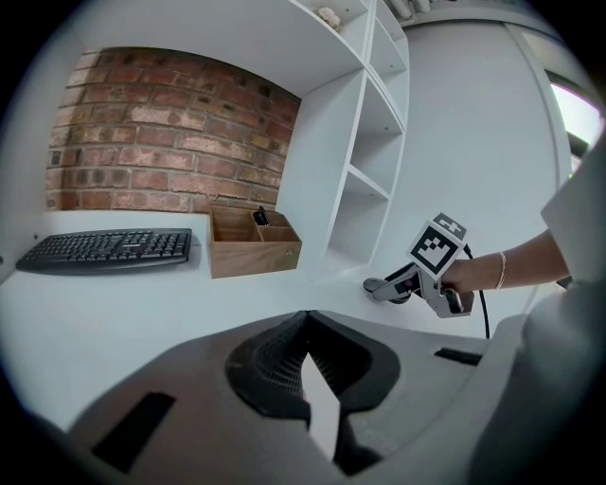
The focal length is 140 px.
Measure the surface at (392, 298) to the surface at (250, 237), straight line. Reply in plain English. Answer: It comes to 33.1 centimetres.
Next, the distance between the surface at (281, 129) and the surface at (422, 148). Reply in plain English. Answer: About 73.9 centimetres.
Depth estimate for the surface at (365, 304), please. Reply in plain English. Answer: The surface at (365, 304) sits about 26.9 centimetres away.
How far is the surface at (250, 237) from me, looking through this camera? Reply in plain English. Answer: It's about 32.8 centimetres away.
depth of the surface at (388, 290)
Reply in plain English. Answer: About 24.0 centimetres.
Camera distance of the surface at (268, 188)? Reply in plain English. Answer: 48.6 centimetres, roughly.
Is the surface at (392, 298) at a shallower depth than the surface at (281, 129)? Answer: yes
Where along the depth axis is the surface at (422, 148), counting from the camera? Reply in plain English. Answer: Depth: 56.0 centimetres.
